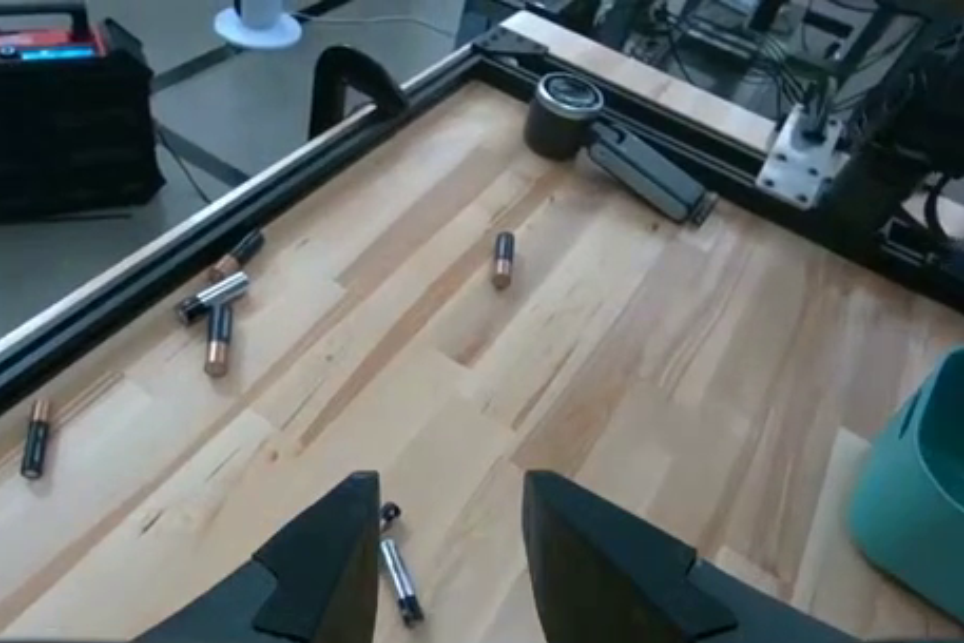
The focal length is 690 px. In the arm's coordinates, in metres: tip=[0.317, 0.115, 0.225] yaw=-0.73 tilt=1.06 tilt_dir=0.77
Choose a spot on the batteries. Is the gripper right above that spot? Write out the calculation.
Batteries: at (220, 310)
Spot straight below the gripper: below the picture
Gap right in the picture ≈ -0.096 m
Gap up in the picture ≈ 0.257 m
Picture right, in the arm's axes = (cos(yaw), sin(yaw)) = (cos(-0.73), sin(-0.73)) = (0.745, -0.667)
Picture up, in the arm's axes = (-sin(yaw), cos(yaw)) = (0.667, 0.745)
Move = gap right × picture right + gap up × picture up = -0.096 × (0.745, -0.667) + 0.257 × (0.667, 0.745) = (0.100, 0.255) m
Goal = tip + move = (0.317, 0.115) + (0.100, 0.255) = (0.417, 0.370) m
Distance to move = √(0.100² + 0.255²) = 0.274 m
Lined up (within 0.02 m)? 0.274 ≥ 0.02, so no
